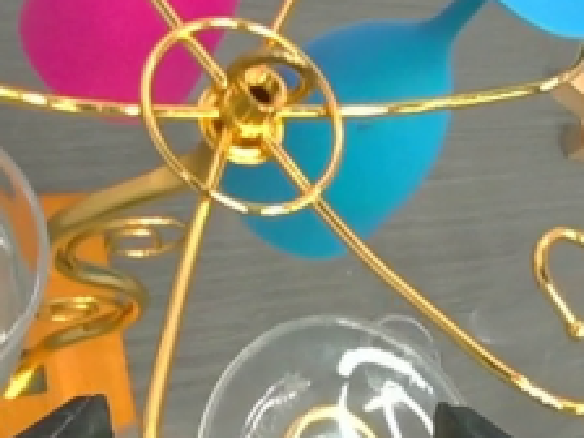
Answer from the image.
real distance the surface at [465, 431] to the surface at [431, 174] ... 57.6 cm
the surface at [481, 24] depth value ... 78.1 cm
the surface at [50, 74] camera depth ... 36.4 cm
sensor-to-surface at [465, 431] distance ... 12.2 cm
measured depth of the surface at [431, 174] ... 68.8 cm
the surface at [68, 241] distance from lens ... 29.7 cm
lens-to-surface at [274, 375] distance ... 18.1 cm
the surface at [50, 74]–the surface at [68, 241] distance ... 9.8 cm
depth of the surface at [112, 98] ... 35.5 cm
